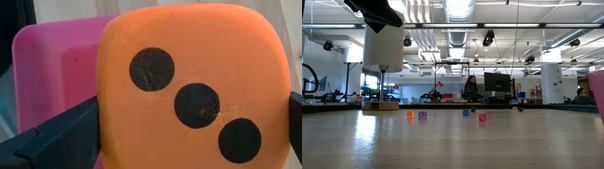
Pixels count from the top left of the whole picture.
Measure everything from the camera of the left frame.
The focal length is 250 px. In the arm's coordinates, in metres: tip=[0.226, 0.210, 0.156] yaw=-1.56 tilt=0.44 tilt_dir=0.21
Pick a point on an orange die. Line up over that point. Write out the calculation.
Orange die: at (193, 101)
Spot straight below the gripper: (200, 107)
Gap right in the image ≈ -0.003 m
Gap up in the image ≈ 0.003 m
Image right, in the arm's axes = (cos(yaw), sin(yaw)) = (cos(-1.56), sin(-1.56)) = (0.011, -1.000)
Image up, in the arm's axes = (-sin(yaw), cos(yaw)) = (1.000, 0.011)
Move = gap right * image right + gap up * image up = -0.003 * (0.011, -1.000) + 0.003 * (1.000, 0.011) = (0.003, 0.003) m
Goal = tip + move = (0.226, 0.210) + (0.003, 0.003) = (0.229, 0.213) m
Distance to move = sqrt(0.003^2 + 0.003^2) = 0.004 m
Lined up to begin with (within 0.02 m)? 0.004 < 0.02, so yes
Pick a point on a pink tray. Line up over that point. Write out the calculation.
Pink tray: at (56, 70)
Spot straight below the gripper: (200, 107)
Gap right in the image ≈ -0.155 m
Gap up in the image ≈ 0.023 m
Image right, in the arm's axes = (cos(yaw), sin(yaw)) = (cos(-1.56), sin(-1.56)) = (0.011, -1.000)
Image up, in the arm's axes = (-sin(yaw), cos(yaw)) = (1.000, 0.011)
Move = gap right * image right + gap up * image up = -0.155 * (0.011, -1.000) + 0.023 * (1.000, 0.011) = (0.021, 0.155) m
Goal = tip + move = (0.226, 0.210) + (0.021, 0.155) = (0.247, 0.365) m
Distance to move = sqrt(0.021^2 + 0.155^2) = 0.156 m
Lined up to begin with (within 0.02 m)? 0.156 >= 0.02, so no
